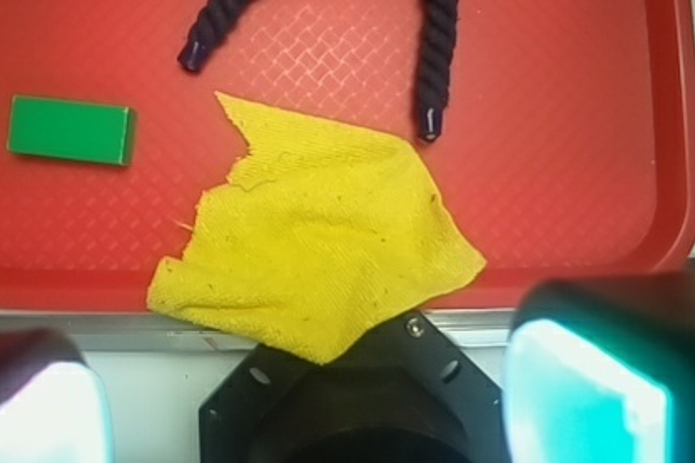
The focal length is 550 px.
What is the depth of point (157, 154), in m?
0.281
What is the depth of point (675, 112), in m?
0.280
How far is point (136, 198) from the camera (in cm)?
28.0
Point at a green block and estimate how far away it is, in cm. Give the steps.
Pixel: (47, 127)
Opposite edges: (11, 124), (132, 137)
Size in pixels = √((132 - 11)² + (137 - 124)²) = 122 px
True size ≈ 6.1 cm
Distance = focal length × true size / size in pixels = 550 × 6.1 / 122 = 27.5 cm
